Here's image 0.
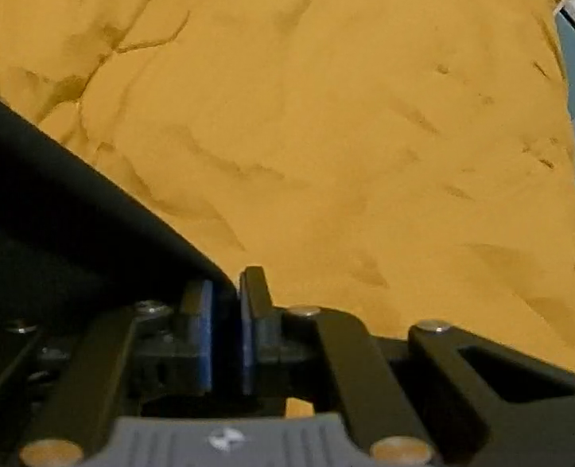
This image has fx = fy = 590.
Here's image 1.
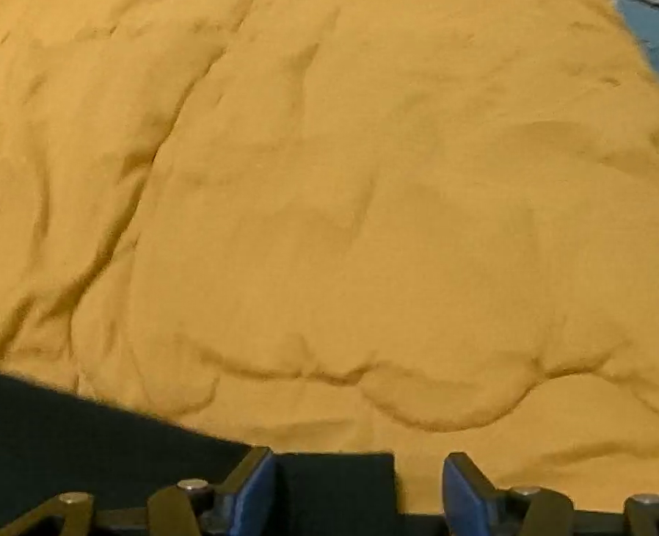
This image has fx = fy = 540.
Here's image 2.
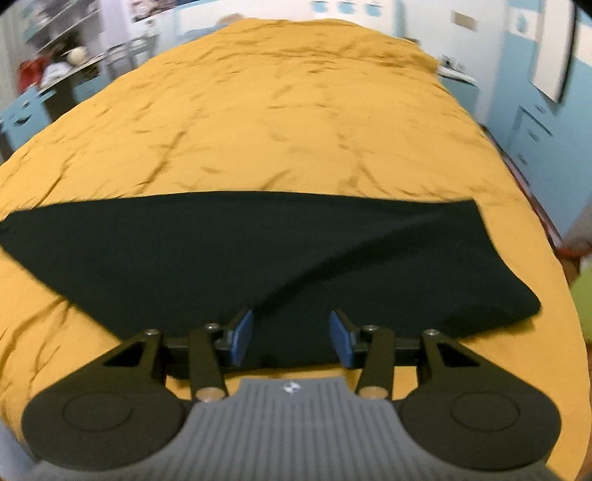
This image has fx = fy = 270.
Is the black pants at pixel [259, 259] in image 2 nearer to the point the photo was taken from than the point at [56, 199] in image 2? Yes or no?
Yes.
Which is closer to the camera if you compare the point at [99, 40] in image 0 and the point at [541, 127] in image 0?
Of the point at [99, 40] in image 0 and the point at [541, 127] in image 0, the lower depth value goes to the point at [99, 40] in image 0.
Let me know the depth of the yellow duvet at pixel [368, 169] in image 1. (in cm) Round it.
The distance from the camera to the yellow duvet at pixel [368, 169] in image 1 is 27cm.
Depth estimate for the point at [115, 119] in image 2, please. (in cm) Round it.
Along the camera's viewing axis, the point at [115, 119] in image 2 is 66cm out.
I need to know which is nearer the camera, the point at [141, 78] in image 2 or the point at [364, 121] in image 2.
Between the point at [364, 121] in image 2 and the point at [141, 78] in image 2, the nearer to the camera turns out to be the point at [364, 121] in image 2.
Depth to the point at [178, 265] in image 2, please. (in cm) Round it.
The camera is separated from the point at [178, 265] in image 2 by 25cm.
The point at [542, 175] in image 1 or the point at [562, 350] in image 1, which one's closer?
Between the point at [562, 350] in image 1 and the point at [542, 175] in image 1, the one that comes first in depth is the point at [562, 350] in image 1.
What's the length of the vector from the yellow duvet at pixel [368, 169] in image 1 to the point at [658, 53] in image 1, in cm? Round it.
Straight-line distance, the yellow duvet at pixel [368, 169] in image 1 to the point at [658, 53] in image 1: 125cm.
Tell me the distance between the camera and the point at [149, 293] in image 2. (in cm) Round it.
The scene depth at the point at [149, 293] in image 2 is 23cm.
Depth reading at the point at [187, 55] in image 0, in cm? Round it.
The distance between the lens and the point at [187, 55] in image 0 is 24cm.
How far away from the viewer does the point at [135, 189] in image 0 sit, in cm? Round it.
The distance from the camera to the point at [135, 189] in image 0 is 20cm.
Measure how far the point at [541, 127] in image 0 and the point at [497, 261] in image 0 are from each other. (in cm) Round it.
The Euclidean distance from the point at [541, 127] in image 0 to the point at [497, 261] in image 0 measures 23cm.
